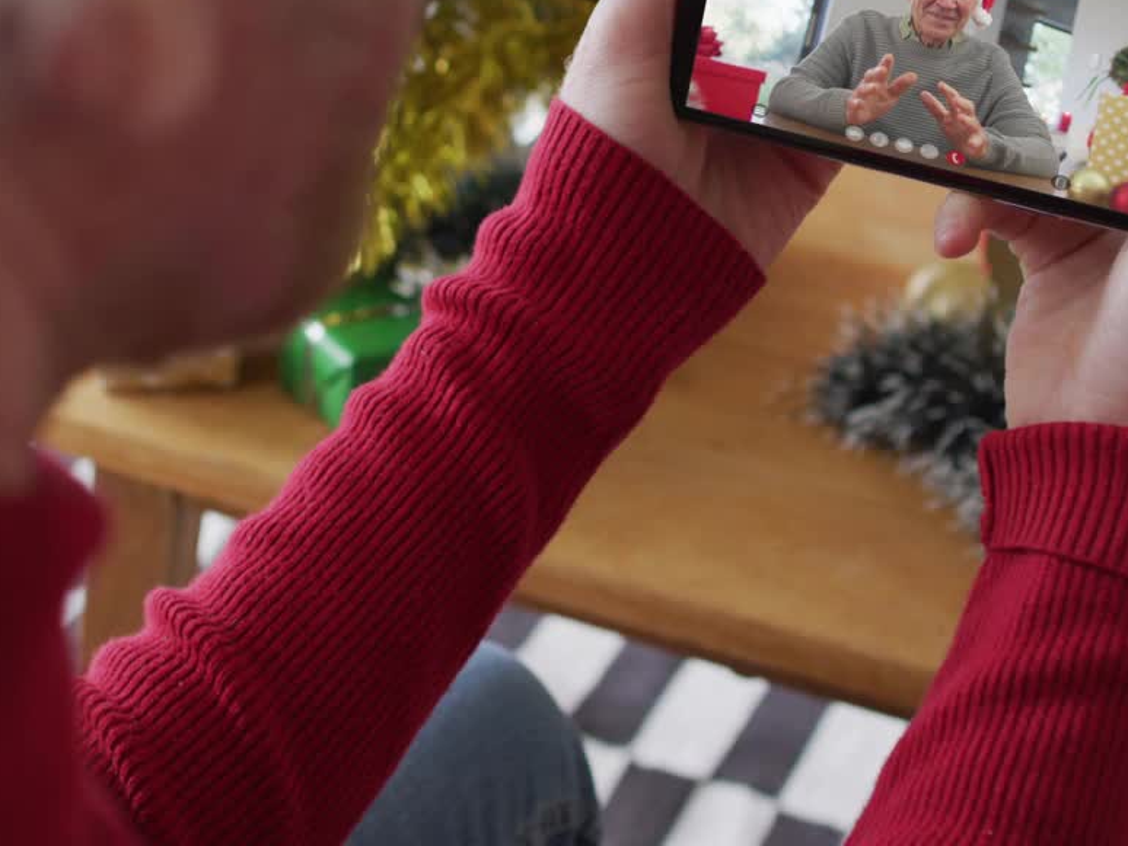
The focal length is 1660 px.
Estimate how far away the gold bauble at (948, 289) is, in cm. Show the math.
Endpoints: (903, 291), (996, 291)
Physical span ≈ 5.3 cm
Span in the image = 996 - 903 = 93 px
Distance = focal length · physical span / span in the image = 1660 · 5.3 / 93 = 94.6 cm
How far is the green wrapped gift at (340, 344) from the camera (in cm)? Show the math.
Endpoints: (392, 290), (294, 399)
Physical span ≈ 8.0 cm
Span in the image = √((392 - 294)² + (399 - 290)²) = 147 px
Distance = focal length · physical span / span in the image = 1660 · 8.0 / 147 = 90.3 cm
